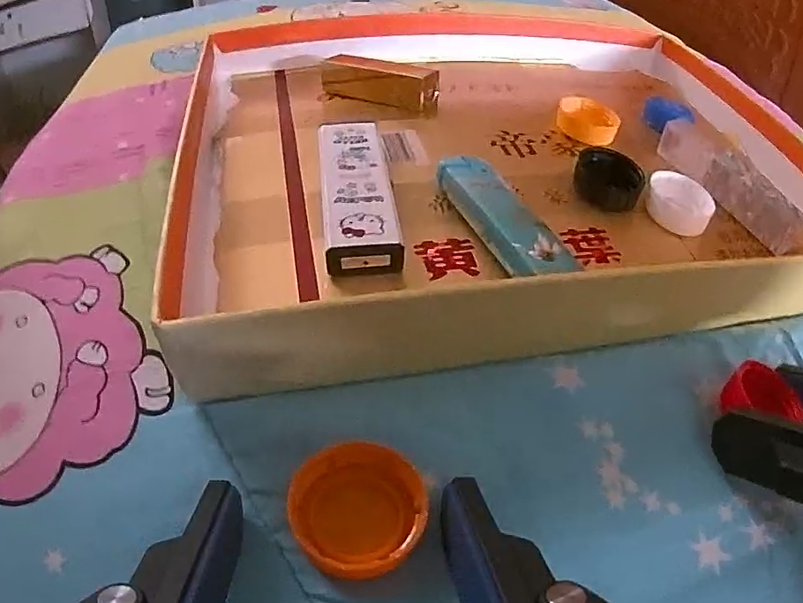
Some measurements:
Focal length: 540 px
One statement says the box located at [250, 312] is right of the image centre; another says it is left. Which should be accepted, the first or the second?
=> The second
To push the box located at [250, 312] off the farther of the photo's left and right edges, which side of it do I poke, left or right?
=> Left
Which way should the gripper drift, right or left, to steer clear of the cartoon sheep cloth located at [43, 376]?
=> Right
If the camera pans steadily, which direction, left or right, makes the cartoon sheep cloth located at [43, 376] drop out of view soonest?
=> Right
